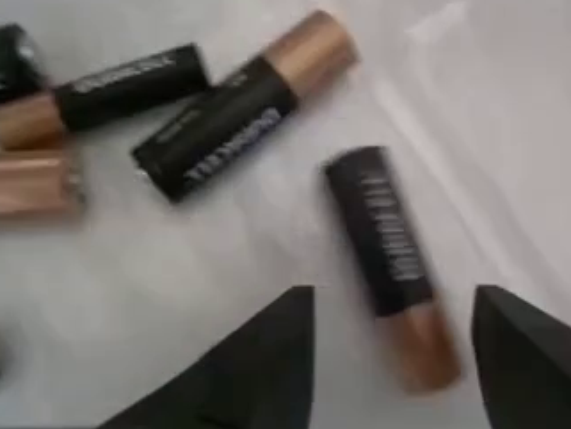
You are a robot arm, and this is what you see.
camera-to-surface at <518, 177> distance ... 0.123 meters.
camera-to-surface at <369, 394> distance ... 0.117 meters.
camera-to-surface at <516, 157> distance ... 0.124 meters.
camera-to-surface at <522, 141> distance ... 0.124 meters.
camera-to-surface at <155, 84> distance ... 0.120 meters.
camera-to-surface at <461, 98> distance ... 0.126 meters.
